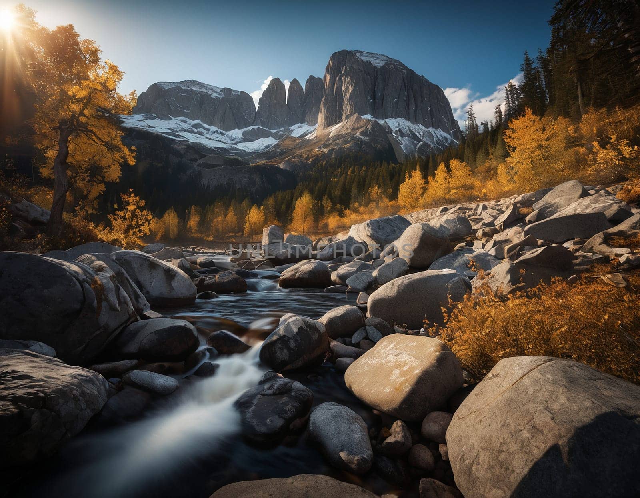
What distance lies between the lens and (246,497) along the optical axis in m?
2.39

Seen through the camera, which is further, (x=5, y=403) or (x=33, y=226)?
(x=33, y=226)

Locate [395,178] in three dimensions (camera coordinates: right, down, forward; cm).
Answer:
(1897, -1762, 6762)

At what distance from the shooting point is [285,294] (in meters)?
13.0

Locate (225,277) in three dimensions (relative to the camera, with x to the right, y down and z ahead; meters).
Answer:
(-4.55, 1.37, 13.05)

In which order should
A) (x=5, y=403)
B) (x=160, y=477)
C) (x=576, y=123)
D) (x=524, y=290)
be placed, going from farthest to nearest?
(x=576, y=123) > (x=524, y=290) > (x=160, y=477) > (x=5, y=403)

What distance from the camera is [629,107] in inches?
1011

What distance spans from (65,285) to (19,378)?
6.46 feet

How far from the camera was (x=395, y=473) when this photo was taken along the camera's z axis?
2.98 m

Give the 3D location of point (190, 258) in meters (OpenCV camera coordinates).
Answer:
(-13.01, 0.92, 27.08)

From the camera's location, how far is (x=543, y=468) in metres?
2.09

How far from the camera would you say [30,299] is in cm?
409

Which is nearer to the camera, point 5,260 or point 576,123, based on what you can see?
point 5,260

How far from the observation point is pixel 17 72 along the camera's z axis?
16422 millimetres

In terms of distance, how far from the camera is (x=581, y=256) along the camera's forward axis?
8688 millimetres

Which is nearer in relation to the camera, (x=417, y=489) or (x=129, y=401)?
(x=417, y=489)

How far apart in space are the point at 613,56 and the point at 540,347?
2119 cm

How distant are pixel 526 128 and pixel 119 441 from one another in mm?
39668

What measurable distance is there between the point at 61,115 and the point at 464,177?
47.6 meters

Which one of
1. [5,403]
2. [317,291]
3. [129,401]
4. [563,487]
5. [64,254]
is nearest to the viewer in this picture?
[563,487]

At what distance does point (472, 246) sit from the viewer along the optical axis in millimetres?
14664

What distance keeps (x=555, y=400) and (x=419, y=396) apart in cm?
153

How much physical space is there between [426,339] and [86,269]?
6.17m
